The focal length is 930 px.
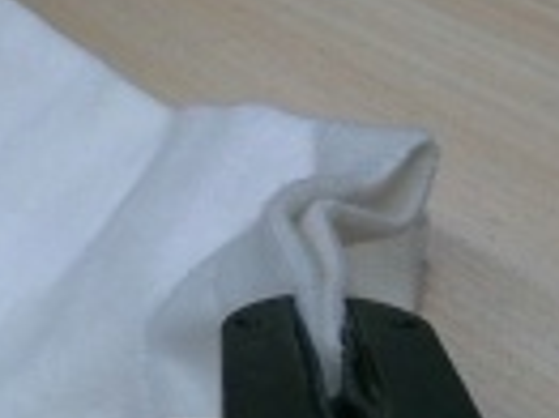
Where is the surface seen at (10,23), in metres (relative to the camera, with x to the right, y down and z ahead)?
(-0.056, -0.038, 0.195)

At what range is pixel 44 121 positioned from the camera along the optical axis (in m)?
0.186

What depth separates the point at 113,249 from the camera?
0.544ft

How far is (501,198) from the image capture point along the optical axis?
0.178m

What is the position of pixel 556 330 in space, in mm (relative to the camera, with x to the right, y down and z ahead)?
(48, 21, 161)

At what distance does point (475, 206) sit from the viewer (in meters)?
0.178

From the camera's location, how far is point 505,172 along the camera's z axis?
182 millimetres

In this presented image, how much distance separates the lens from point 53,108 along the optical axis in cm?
18.7

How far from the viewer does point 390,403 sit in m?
0.079

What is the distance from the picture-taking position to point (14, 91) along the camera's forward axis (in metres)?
0.189

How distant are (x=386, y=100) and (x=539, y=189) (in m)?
0.038

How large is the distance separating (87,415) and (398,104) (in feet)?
0.304

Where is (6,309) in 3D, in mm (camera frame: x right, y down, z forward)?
(-50, 18, 165)

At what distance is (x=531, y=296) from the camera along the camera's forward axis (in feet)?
0.542
